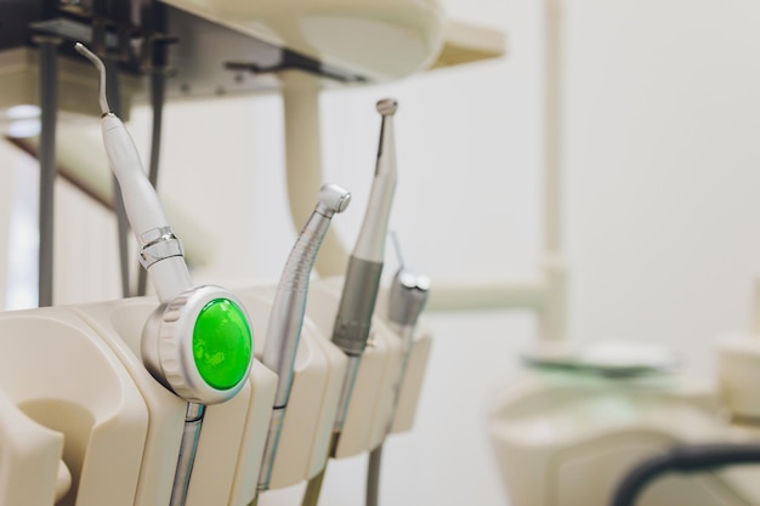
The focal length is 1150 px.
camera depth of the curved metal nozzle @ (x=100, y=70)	51.5 cm
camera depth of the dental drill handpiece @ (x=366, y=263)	58.0 cm
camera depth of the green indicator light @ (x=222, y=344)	46.6 cm
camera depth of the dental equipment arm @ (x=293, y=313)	53.0 cm
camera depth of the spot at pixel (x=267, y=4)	57.9 cm
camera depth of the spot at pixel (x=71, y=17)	56.2 cm
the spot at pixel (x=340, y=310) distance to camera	59.9 cm
